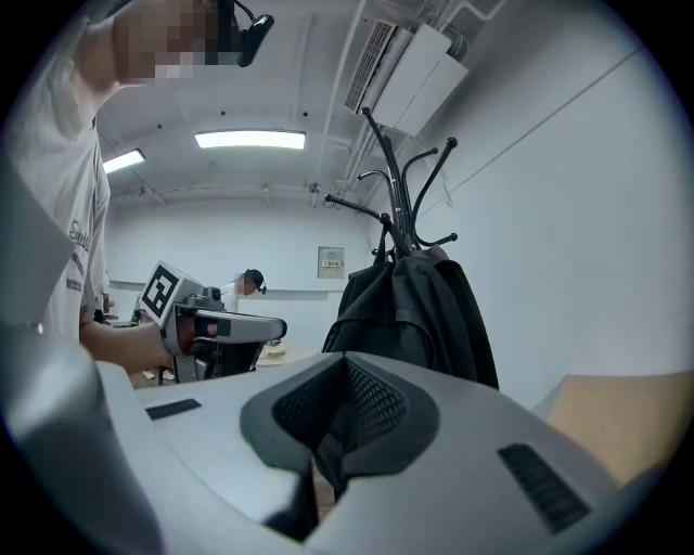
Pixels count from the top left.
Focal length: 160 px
If I'm looking through this camera, how far away is the surface at (297, 285)? Tell me briefly.

Estimated at 248 centimetres.

what depth is the surface at (437, 348) at
Tell me briefly.

Depth: 17 centimetres.

Range to the surface at (315, 169)? Tell me briefly.

Approximately 221 centimetres.

camera to the surface at (292, 209) distance pls
Tell me briefly.

Somewhere near 269 centimetres.

Looking at this photo, what's the depth of the surface at (233, 162)? Tell me briefly.

Around 185 centimetres.

Between the surface at (297, 285) and the surface at (328, 216), what's the distance? Tell me briefly.

About 136 centimetres, straight-line.

